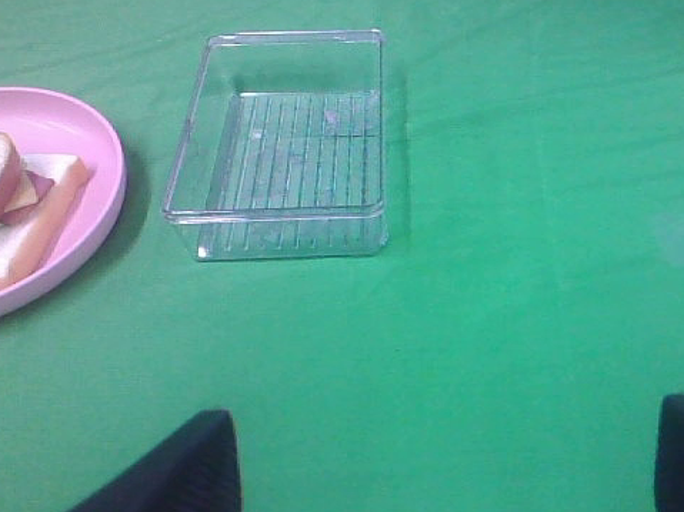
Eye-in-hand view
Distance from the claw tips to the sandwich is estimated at 42.1 cm.
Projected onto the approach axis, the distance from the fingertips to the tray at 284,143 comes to 43.2 cm.
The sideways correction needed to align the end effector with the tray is 10.6 cm to the left.
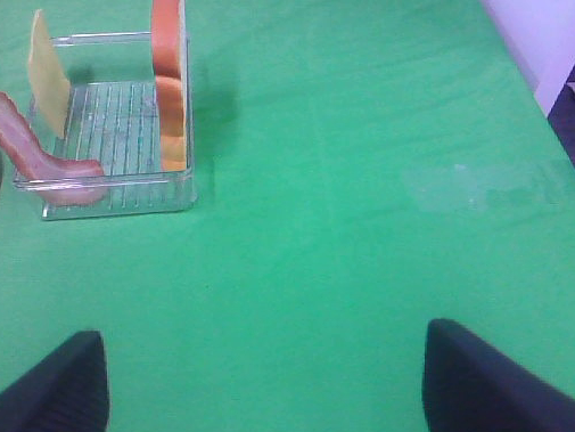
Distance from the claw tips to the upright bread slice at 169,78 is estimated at 33.0 cm.
